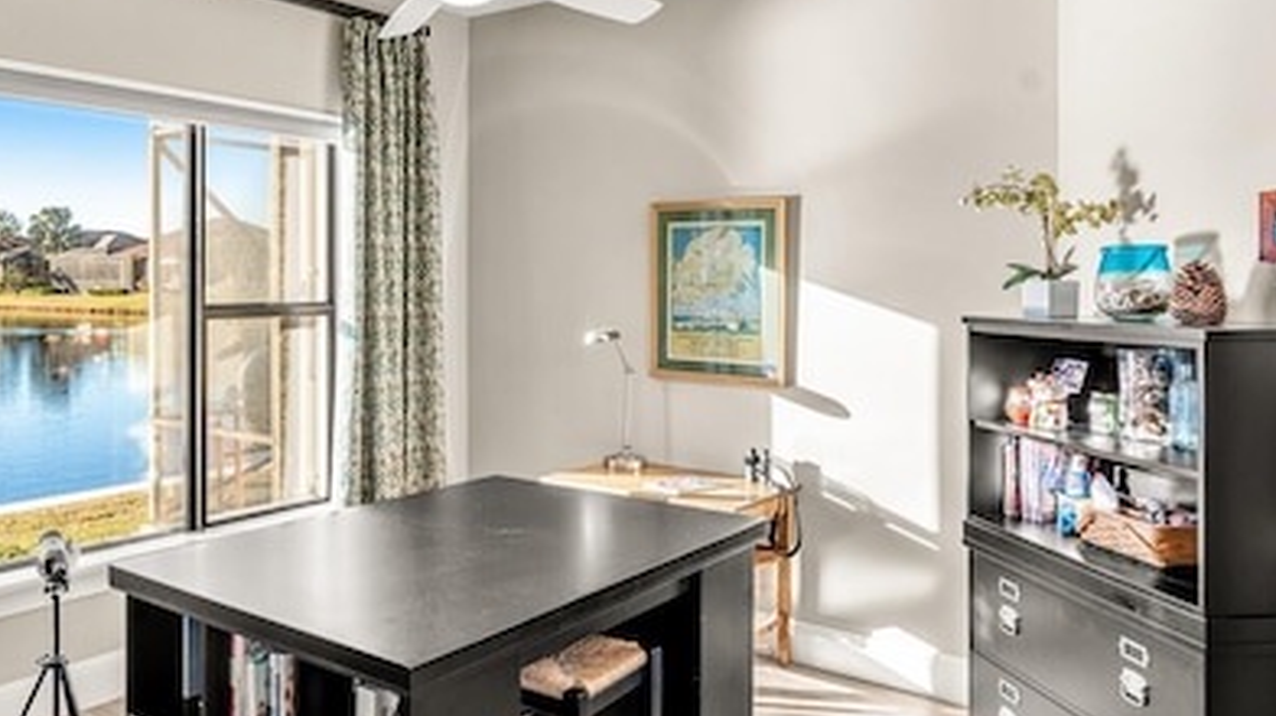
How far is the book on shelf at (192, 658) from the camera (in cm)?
204.9
